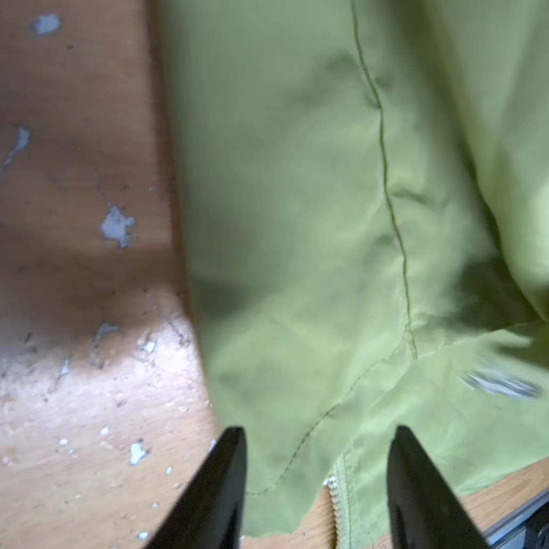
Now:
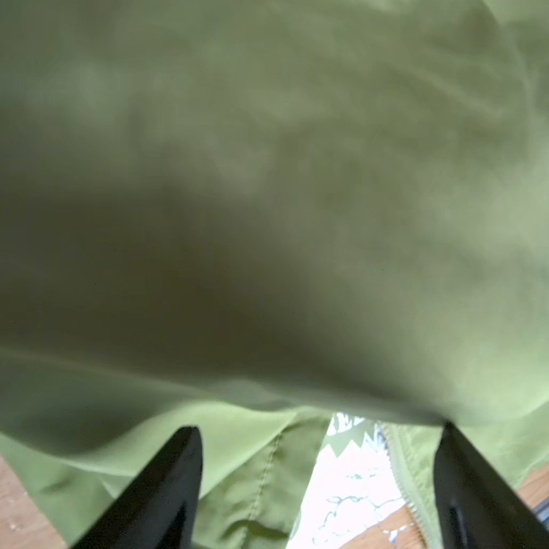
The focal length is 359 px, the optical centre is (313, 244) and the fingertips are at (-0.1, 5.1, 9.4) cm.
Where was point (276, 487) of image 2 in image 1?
[296, 468]
